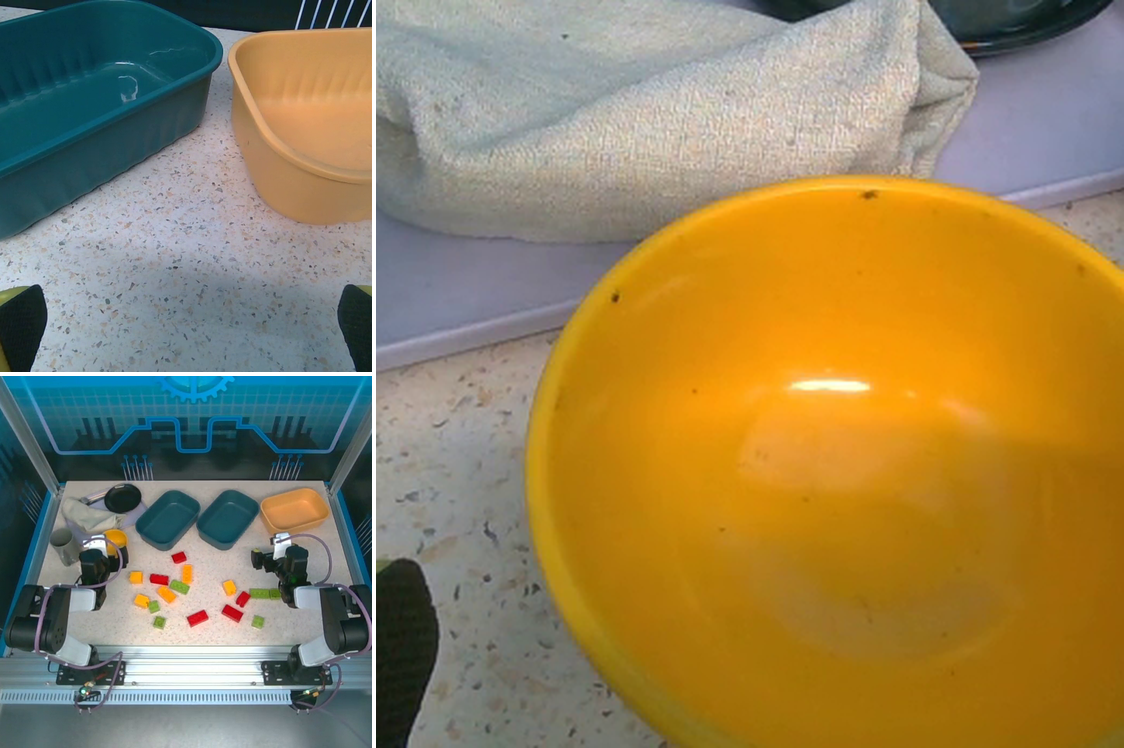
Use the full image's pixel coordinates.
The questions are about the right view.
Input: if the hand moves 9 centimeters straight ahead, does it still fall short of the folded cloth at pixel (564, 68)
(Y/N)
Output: Y.
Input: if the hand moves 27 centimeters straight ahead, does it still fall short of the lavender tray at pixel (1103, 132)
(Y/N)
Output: N.
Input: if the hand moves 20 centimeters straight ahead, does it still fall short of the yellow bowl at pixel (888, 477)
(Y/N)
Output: N.
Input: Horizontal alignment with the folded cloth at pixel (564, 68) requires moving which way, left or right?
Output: Left.
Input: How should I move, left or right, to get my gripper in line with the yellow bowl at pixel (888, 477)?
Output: Right.
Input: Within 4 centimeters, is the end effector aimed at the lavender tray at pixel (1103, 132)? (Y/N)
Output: N.
